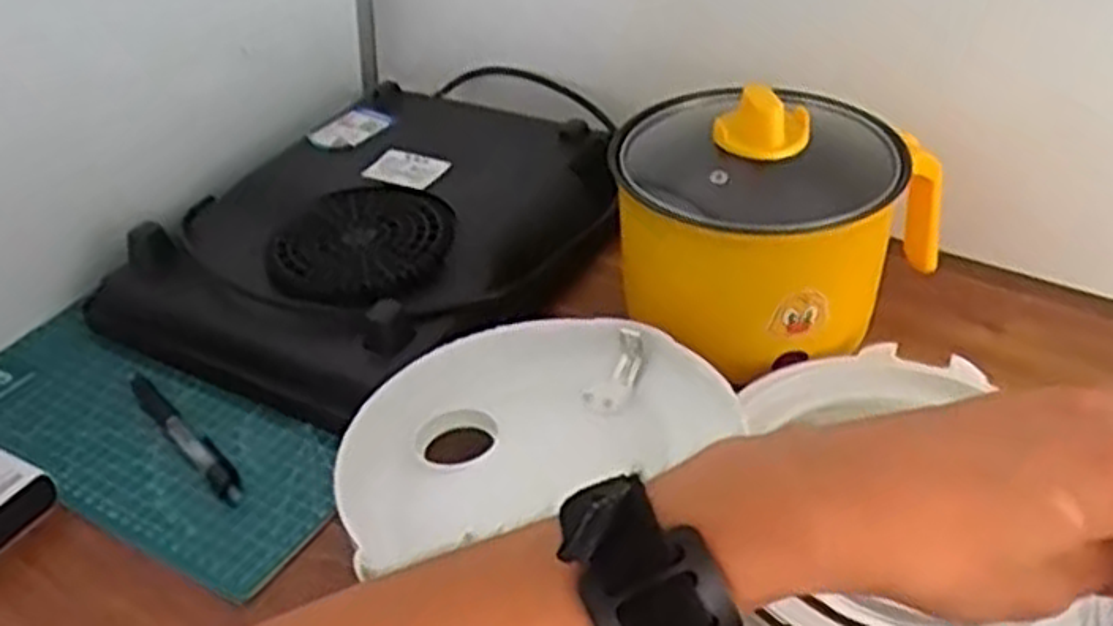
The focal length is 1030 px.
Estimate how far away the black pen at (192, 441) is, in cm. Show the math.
Edge pixels: (133, 374), (241, 500)
Physical size across the view ≈ 9.9 cm
Size in pixels = √((241 - 133)² + (500 - 374)²) = 166 px
Depth = focal length × physical size / size in pixels = 1030 × 9.9 / 166 = 61.4 cm
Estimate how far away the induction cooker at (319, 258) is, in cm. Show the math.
Edge pixels: (171, 365), (588, 123)
Physical size across the view ≈ 33.9 cm
Size in pixels = √((588 - 171)² + (365 - 123)²) = 482 px
Depth = focal length × physical size / size in pixels = 1030 × 33.9 / 482 = 72.4 cm
